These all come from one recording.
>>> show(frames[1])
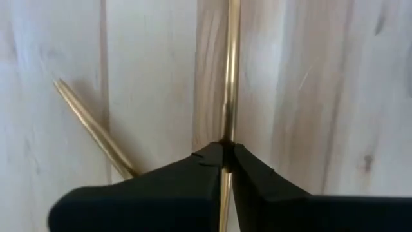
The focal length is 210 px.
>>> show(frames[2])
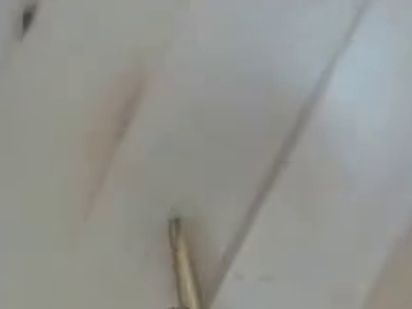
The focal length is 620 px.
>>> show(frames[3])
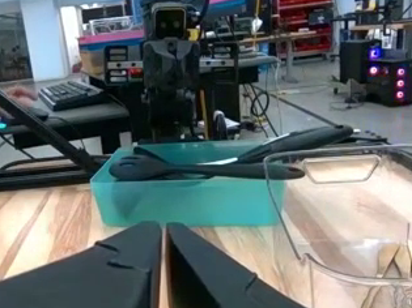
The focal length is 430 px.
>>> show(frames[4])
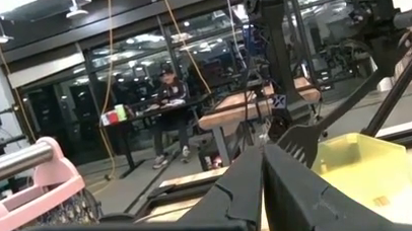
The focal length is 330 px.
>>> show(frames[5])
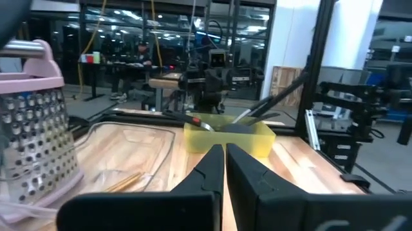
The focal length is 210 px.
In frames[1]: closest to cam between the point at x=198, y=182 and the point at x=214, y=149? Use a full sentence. Of the point at x=214, y=149 and the point at x=198, y=182, the one nearer the lens is the point at x=198, y=182.
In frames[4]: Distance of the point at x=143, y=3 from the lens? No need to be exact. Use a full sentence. The scene depth at the point at x=143, y=3 is 454 cm.
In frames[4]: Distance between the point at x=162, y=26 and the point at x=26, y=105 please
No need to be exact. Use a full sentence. The point at x=26, y=105 lies at a distance from the point at x=162, y=26 of about 229 cm.
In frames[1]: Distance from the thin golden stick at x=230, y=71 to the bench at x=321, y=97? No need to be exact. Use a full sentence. From the bench at x=321, y=97 to the thin golden stick at x=230, y=71 it is 5 cm.
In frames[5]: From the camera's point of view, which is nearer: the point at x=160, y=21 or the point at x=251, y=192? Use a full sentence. Between the point at x=160, y=21 and the point at x=251, y=192, the one that comes first in depth is the point at x=251, y=192.
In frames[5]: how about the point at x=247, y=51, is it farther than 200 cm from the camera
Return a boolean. True
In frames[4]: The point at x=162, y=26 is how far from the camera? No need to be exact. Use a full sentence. By my estimate, the point at x=162, y=26 is 455 cm from the camera.
